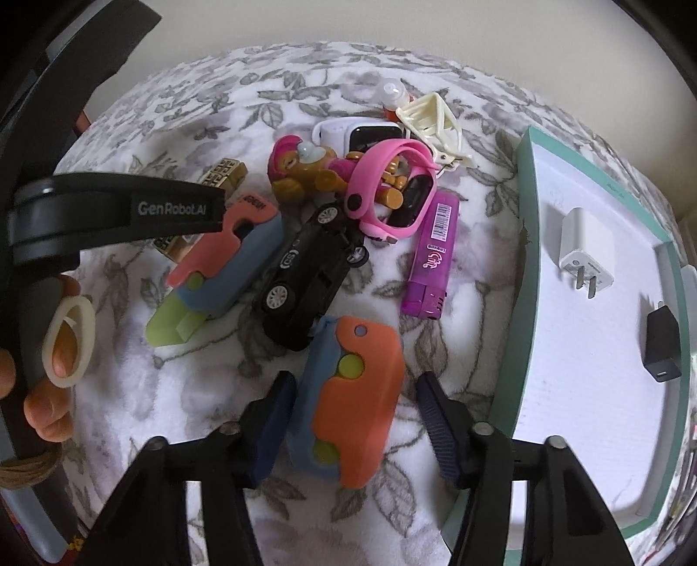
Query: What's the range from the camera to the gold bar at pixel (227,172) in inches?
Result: 5.8 in
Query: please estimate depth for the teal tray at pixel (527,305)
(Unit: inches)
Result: 4.3 in
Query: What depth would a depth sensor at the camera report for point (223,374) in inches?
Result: 4.8 in
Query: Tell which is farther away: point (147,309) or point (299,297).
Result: Point (147,309)
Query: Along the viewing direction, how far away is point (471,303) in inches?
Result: 5.3 in
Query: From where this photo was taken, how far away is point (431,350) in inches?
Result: 5.0 in
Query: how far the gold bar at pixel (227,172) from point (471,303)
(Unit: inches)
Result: 6.7 in
